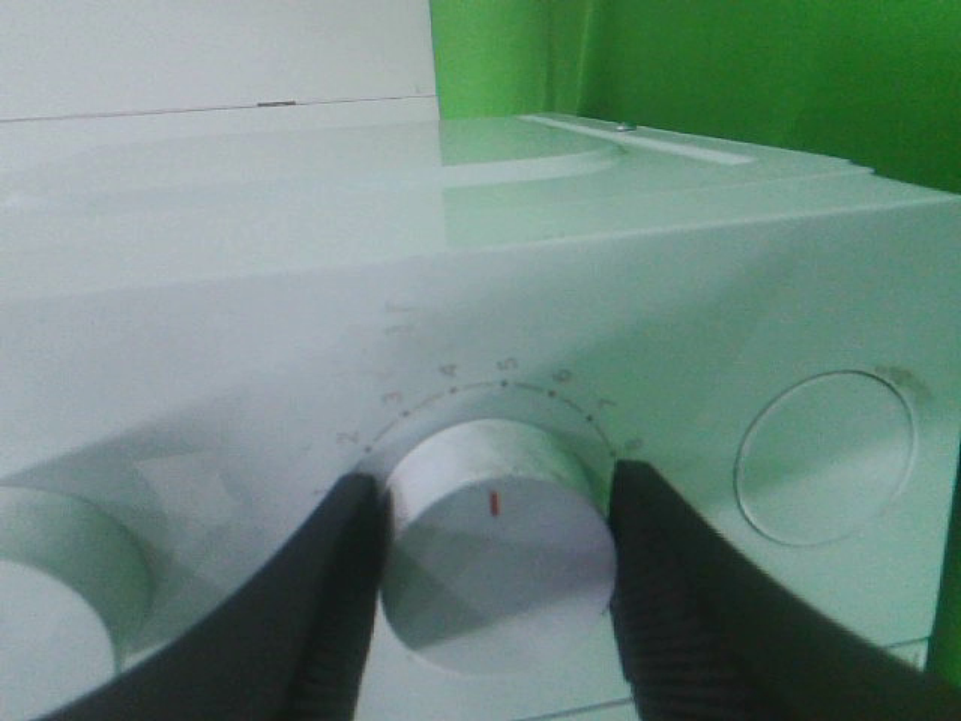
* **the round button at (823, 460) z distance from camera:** 13cm
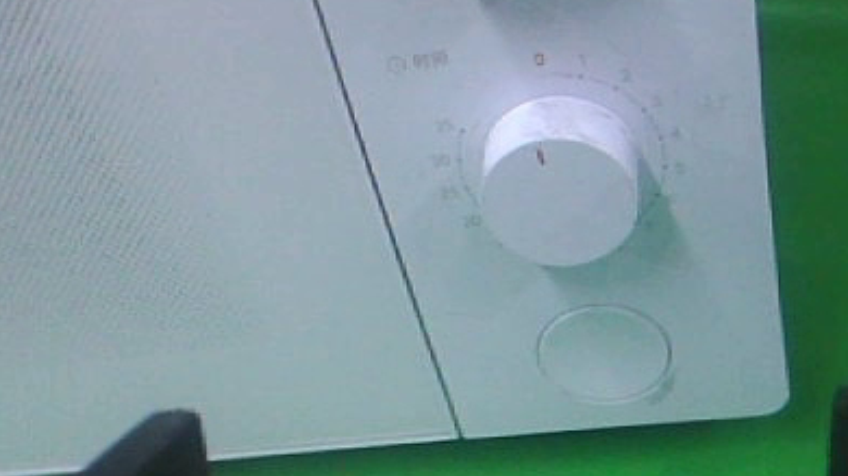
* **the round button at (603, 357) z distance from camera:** 29cm
